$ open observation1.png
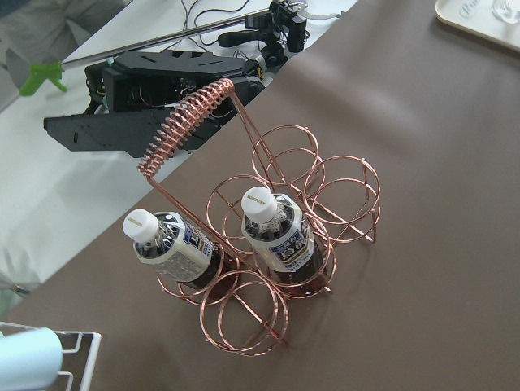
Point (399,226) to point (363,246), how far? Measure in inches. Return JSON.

{"value_in": 2.1}

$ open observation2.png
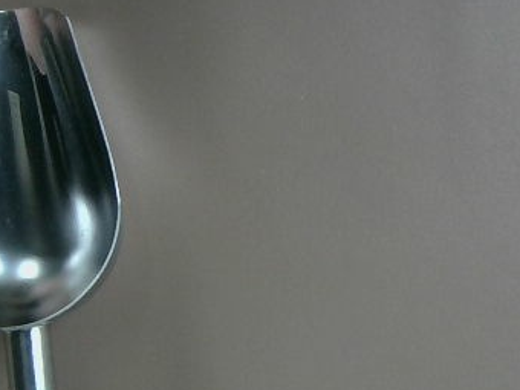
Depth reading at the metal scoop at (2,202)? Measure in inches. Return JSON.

{"value_in": 13.1}

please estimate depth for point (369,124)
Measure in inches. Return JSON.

{"value_in": 13.4}

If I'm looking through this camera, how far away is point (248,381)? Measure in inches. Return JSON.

{"value_in": 13.8}

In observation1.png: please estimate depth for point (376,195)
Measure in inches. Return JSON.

{"value_in": 20.7}

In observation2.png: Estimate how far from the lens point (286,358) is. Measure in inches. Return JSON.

{"value_in": 13.7}

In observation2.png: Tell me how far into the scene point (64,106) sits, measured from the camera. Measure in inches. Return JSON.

{"value_in": 13.1}

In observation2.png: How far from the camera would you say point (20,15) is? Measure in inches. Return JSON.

{"value_in": 13.4}

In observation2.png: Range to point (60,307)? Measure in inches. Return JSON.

{"value_in": 12.2}

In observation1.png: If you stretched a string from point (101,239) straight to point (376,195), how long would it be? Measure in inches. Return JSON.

{"value_in": 17.9}

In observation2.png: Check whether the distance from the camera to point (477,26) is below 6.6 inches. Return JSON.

{"value": false}

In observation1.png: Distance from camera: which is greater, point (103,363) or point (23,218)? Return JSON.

{"value": "point (23,218)"}

